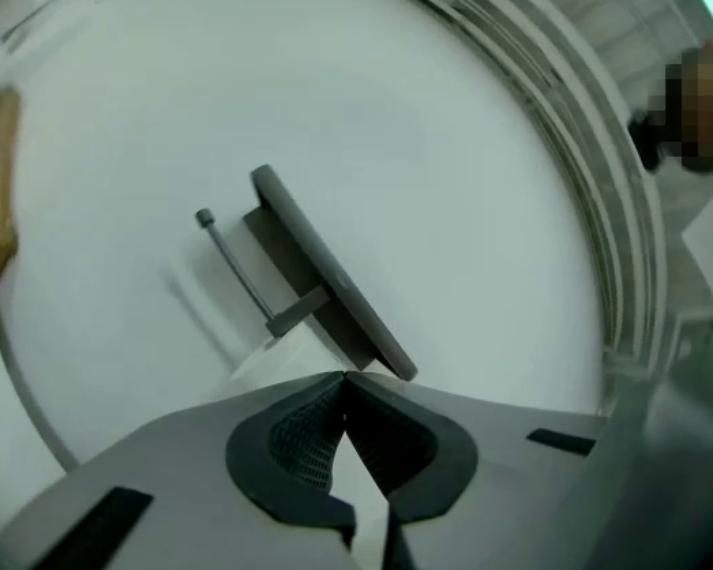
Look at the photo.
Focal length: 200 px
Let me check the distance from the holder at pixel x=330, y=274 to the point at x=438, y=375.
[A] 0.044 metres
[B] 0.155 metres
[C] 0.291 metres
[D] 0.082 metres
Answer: [C] 0.291 metres
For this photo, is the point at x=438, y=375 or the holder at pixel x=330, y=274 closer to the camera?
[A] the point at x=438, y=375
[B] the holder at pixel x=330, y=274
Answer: [B] the holder at pixel x=330, y=274
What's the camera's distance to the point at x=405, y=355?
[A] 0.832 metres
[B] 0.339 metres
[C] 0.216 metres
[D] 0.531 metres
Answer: [C] 0.216 metres
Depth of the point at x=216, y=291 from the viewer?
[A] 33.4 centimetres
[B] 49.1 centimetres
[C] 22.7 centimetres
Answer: [C] 22.7 centimetres
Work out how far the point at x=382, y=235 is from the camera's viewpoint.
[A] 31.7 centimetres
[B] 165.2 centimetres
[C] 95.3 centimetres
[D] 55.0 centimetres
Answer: [A] 31.7 centimetres
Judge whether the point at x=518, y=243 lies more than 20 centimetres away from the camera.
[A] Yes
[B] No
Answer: [A] Yes
